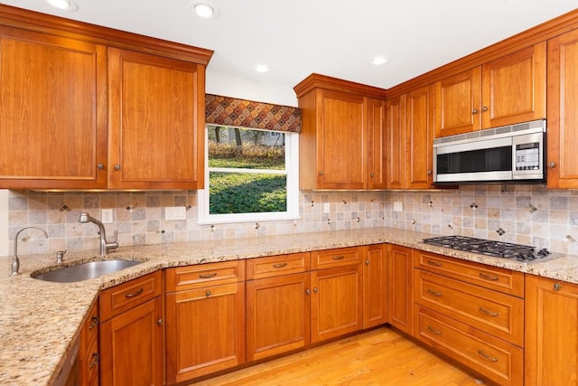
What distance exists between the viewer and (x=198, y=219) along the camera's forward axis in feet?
8.34

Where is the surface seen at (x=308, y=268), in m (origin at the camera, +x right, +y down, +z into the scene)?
(0.16, 0.60, 2.36)

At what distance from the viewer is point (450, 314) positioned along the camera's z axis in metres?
2.20

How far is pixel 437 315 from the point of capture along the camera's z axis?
2.30 meters

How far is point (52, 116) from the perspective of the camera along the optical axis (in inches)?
69.5

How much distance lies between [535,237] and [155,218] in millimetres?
2966

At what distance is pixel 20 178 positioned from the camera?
1.70 meters

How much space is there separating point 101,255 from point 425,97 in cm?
291

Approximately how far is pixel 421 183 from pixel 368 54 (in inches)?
49.0

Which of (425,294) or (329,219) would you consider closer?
(425,294)

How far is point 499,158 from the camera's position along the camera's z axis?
2.07m

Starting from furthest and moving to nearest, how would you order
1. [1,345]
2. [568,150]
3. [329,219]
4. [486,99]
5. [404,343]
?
1. [329,219]
2. [404,343]
3. [486,99]
4. [568,150]
5. [1,345]

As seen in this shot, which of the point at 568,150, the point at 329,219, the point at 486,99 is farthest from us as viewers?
the point at 329,219

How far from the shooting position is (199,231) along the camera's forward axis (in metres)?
2.54

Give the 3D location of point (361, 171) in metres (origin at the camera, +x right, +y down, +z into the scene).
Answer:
(0.73, -0.22, 2.94)

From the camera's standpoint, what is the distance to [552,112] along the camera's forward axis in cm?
184

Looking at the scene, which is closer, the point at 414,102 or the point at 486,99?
the point at 486,99

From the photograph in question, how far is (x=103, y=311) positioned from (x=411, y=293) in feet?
7.42

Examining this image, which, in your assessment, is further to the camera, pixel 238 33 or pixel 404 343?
pixel 404 343

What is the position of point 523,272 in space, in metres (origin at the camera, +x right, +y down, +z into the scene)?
(1.42, 0.48, 1.77)

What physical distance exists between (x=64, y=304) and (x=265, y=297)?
1300mm

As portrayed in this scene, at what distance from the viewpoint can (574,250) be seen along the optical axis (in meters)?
2.03

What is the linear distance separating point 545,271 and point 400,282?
112 centimetres
